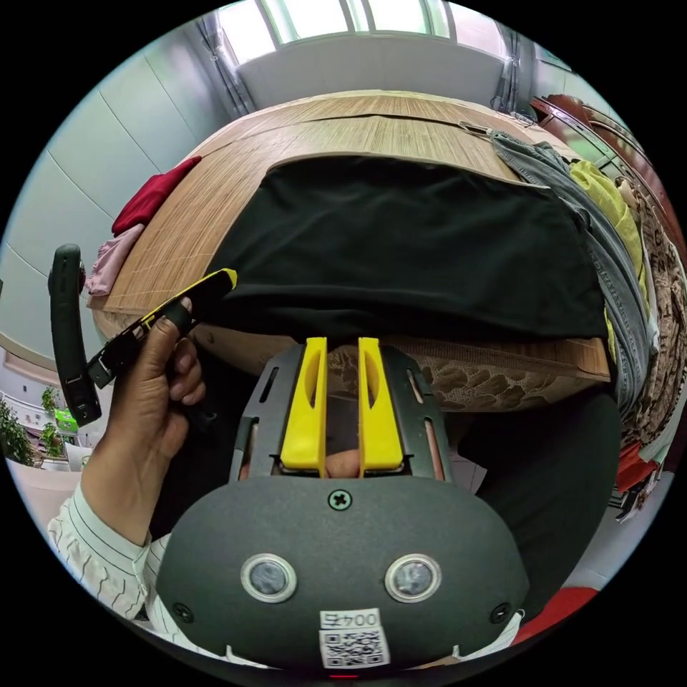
### Is it the case that the spot at <197, 250> is closer to the camera than the spot at <376, 467>? (Y/N)
N.

### Camera distance of the spot at <507, 386>?
About 18.8 centimeters.

### Give the depth of the spot at <490, 324> relative to the camera.
About 15.3 centimeters.

### Please report the distance between the lens and the spot at <324, 322>.
About 17.1 centimeters.

### Compute the depth of the spot at <424, 295> in camera coordinates.
About 15.9 centimeters.

### Looking at this photo, what's the depth of the spot at <393, 288>?
About 17.9 centimeters.

